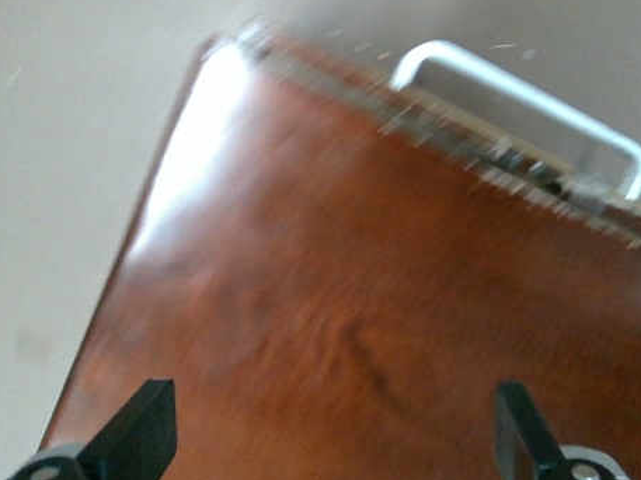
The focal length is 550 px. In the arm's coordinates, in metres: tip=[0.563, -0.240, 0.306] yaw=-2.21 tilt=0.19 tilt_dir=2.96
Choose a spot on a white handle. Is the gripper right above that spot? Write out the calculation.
White handle: at (445, 54)
Spot straight below the gripper: (330, 265)
Error right in the image ≈ 0.070 m
Error up in the image ≈ 0.097 m
Image right, in the arm's axes = (cos(yaw), sin(yaw)) = (cos(-2.21), sin(-2.21)) = (-0.597, -0.803)
Image up, in the arm's axes = (-sin(yaw), cos(yaw)) = (0.803, -0.597)
Move = error right × image right + error up × image up = 0.070 × (-0.597, -0.803) + 0.097 × (0.803, -0.597) = (0.036, -0.114) m
Target = tip + move = (0.563, -0.240) + (0.036, -0.114) = (0.599, -0.354) m
Distance to move = √(0.036² + (-0.114)²) = 0.120 m
Lined up (within 0.02 m)? 0.120 ≥ 0.02, so no
